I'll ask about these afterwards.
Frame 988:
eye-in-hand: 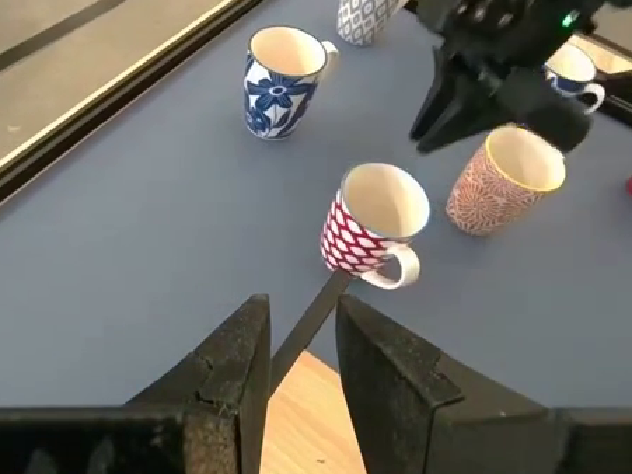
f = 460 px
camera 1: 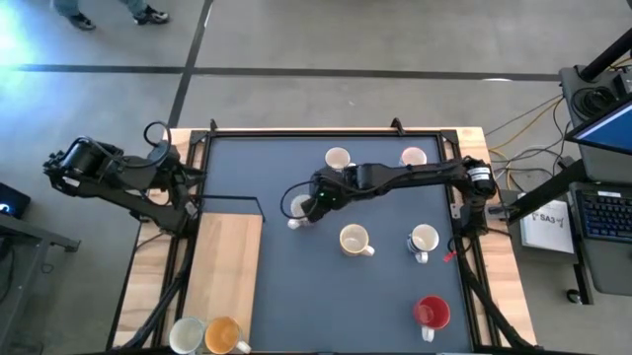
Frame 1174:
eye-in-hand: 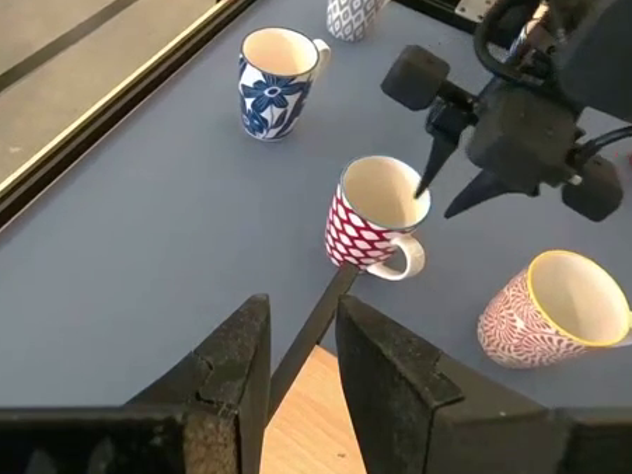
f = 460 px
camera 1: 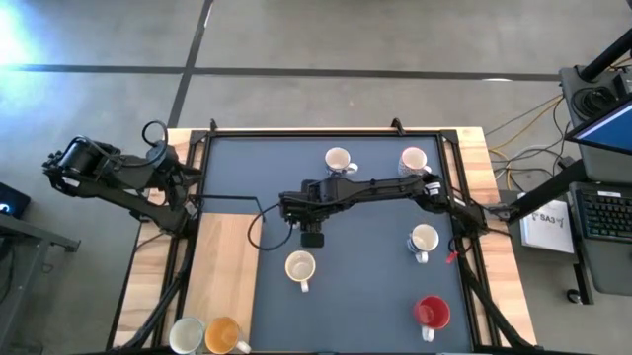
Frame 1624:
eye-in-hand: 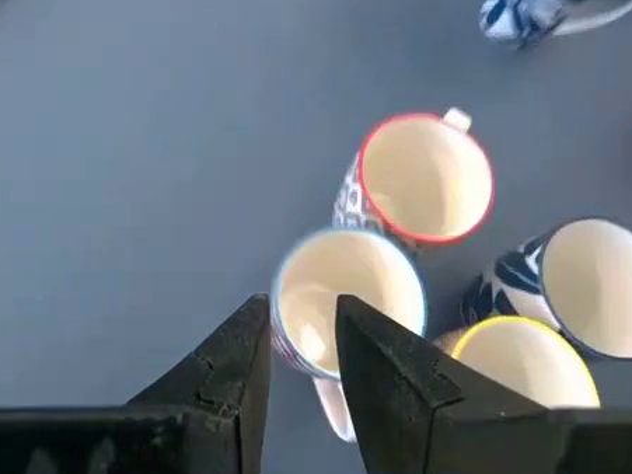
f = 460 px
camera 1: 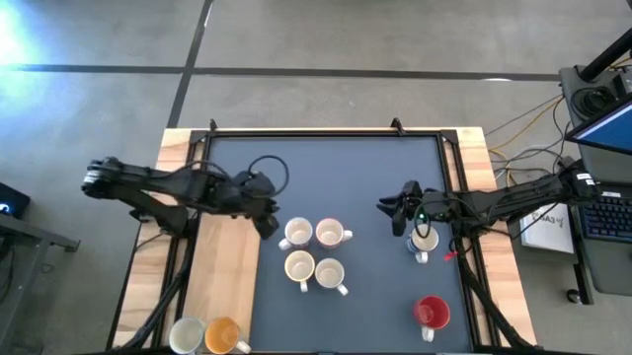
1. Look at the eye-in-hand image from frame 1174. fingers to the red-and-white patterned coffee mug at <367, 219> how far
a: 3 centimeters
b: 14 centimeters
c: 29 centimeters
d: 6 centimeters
c
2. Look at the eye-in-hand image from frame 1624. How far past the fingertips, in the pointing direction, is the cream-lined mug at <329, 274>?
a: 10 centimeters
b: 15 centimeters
b
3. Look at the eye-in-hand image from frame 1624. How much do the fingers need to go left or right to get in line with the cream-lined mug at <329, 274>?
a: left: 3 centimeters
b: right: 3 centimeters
b
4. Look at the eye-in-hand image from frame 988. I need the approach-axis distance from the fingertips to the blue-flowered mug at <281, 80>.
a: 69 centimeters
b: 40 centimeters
b
